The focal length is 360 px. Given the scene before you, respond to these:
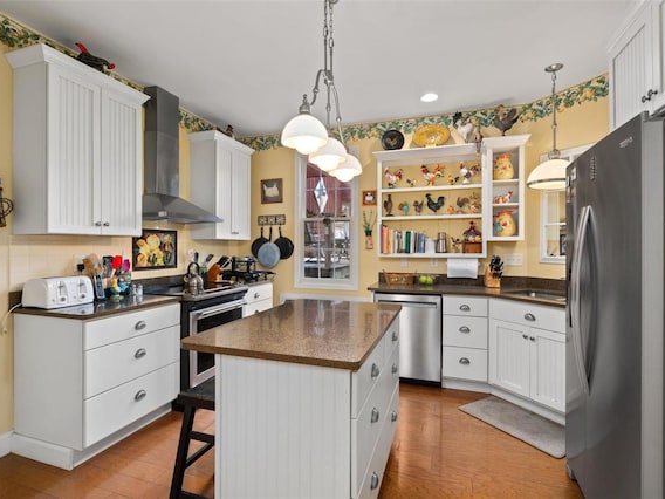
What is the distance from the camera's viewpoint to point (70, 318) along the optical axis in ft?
6.75

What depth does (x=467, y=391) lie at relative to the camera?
3.29m

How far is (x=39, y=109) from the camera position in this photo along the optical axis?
2.16m

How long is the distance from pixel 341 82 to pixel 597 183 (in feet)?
7.00

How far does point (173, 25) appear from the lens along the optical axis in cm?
224

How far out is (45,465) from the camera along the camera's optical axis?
209 centimetres

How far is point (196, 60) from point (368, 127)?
200 cm

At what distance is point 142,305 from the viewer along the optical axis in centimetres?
241

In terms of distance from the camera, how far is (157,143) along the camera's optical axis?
3.11 metres

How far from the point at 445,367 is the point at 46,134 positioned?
139 inches

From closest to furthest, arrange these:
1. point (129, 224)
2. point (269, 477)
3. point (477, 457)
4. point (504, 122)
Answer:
1. point (269, 477)
2. point (477, 457)
3. point (129, 224)
4. point (504, 122)

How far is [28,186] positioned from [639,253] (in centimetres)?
313

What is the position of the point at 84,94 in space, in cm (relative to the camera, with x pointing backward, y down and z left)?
(-236, -104, 167)

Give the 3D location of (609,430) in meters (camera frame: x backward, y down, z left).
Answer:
(-1.49, 0.74, -1.14)

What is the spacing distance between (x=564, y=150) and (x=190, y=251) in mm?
3757

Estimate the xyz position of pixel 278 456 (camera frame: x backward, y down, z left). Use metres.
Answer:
(-1.38, 0.80, 0.21)

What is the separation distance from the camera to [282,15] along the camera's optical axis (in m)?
2.16

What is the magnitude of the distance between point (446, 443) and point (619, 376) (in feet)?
4.47

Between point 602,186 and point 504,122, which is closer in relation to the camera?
point 602,186

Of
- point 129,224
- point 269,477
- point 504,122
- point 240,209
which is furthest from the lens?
point 240,209

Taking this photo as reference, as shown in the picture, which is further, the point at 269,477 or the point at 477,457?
the point at 477,457

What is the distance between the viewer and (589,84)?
3.05 m

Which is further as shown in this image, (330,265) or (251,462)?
(330,265)
